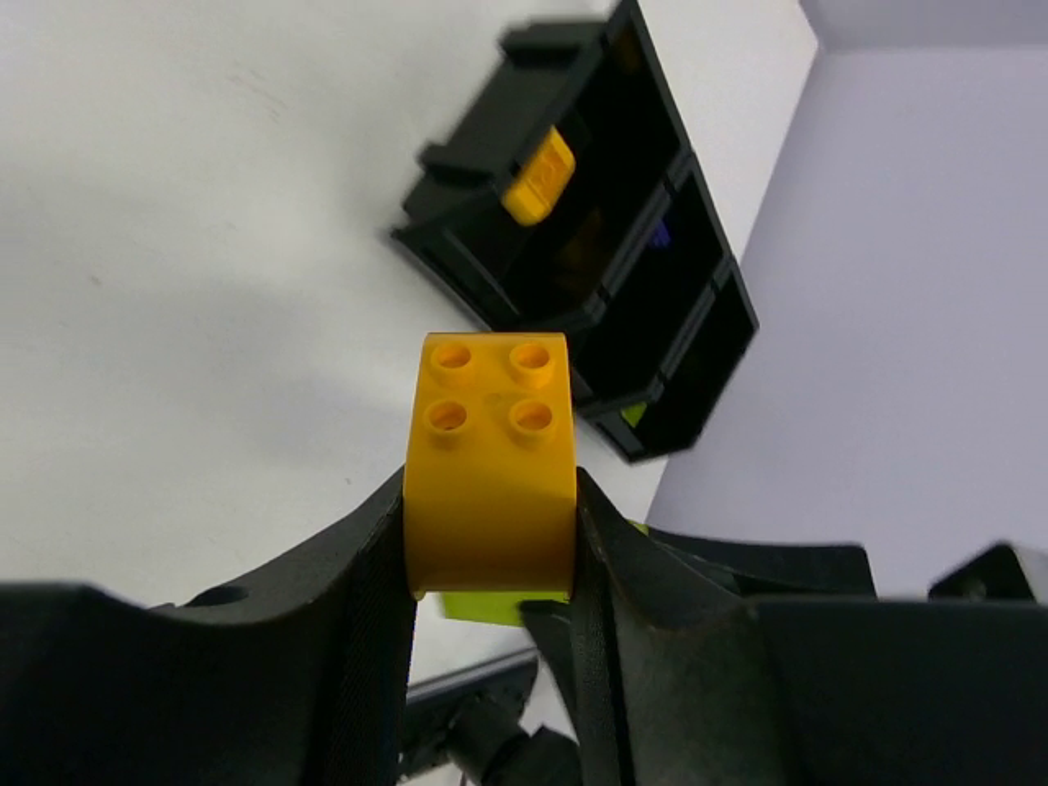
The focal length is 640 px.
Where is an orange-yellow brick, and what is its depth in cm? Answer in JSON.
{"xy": [493, 475], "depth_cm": 12.1}
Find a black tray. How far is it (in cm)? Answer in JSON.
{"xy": [467, 264], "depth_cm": 37.4}
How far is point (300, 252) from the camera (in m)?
0.339
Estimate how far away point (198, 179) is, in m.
0.291
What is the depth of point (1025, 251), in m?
0.578
